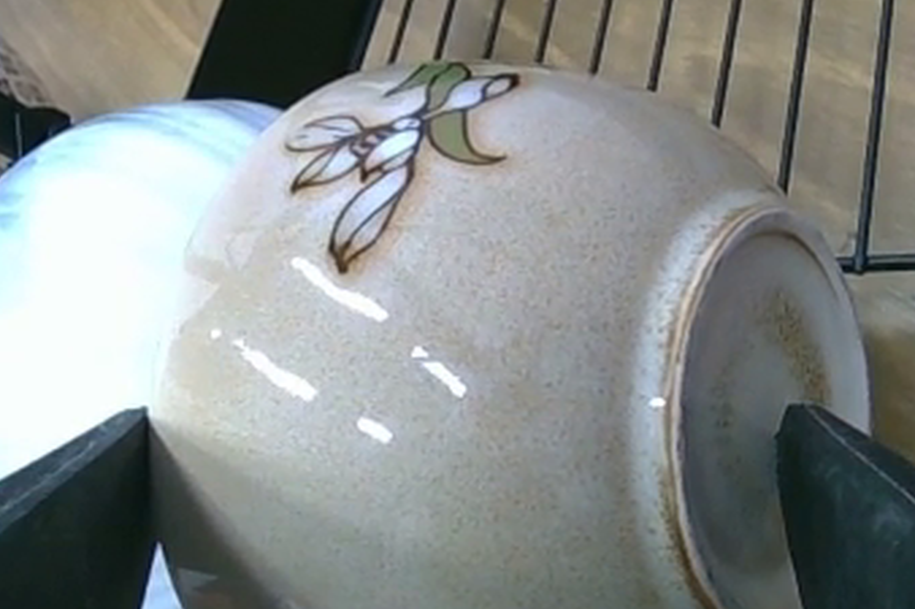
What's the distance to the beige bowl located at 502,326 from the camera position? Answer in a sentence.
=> From where the picture was taken, the beige bowl located at 502,326 is about 12.3cm away.
